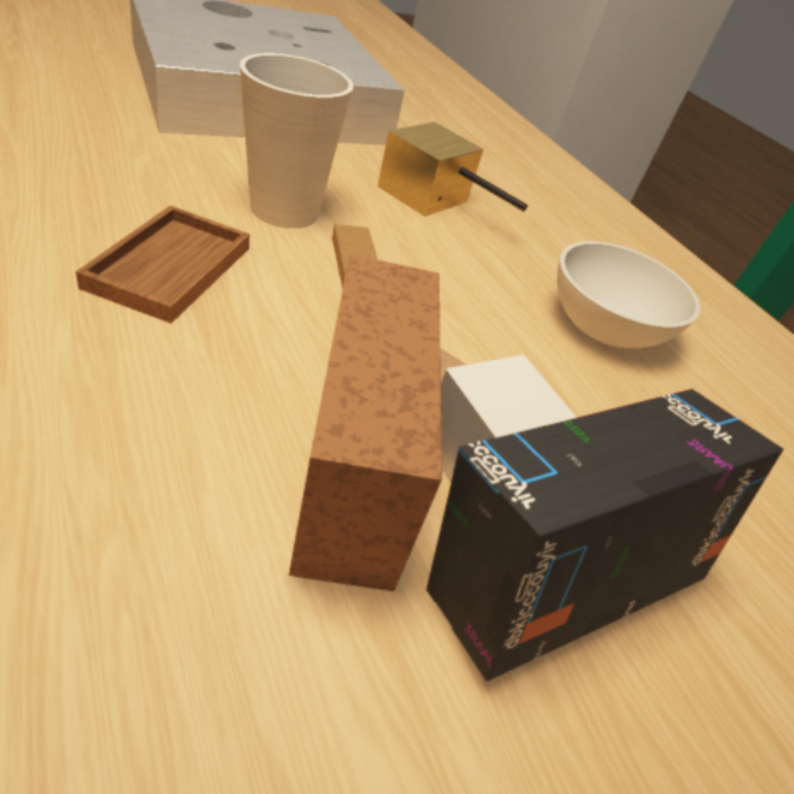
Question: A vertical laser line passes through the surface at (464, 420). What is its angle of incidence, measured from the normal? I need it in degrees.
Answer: 90

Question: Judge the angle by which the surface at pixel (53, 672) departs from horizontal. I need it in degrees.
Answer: 0

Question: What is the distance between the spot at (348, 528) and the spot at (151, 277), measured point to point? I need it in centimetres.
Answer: 22.6

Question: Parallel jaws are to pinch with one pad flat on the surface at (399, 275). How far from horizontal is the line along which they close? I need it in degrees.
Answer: 90

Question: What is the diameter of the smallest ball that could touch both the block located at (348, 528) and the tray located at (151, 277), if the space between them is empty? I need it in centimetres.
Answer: 9.3

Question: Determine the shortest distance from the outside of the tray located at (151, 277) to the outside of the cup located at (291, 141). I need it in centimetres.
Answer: 3.7

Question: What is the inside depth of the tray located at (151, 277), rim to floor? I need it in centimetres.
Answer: 0.8

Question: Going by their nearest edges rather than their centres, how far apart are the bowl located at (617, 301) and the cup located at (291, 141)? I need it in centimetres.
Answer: 17.4

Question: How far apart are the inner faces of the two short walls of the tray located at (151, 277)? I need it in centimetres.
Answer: 8.8

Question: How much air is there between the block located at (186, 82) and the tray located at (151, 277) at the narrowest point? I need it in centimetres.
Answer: 14.2

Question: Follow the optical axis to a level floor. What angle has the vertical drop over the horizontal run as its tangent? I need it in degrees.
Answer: 43

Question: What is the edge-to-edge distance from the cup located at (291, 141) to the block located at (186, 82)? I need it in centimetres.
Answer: 9.4

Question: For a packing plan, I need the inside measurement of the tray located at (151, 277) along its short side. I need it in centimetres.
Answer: 5.1

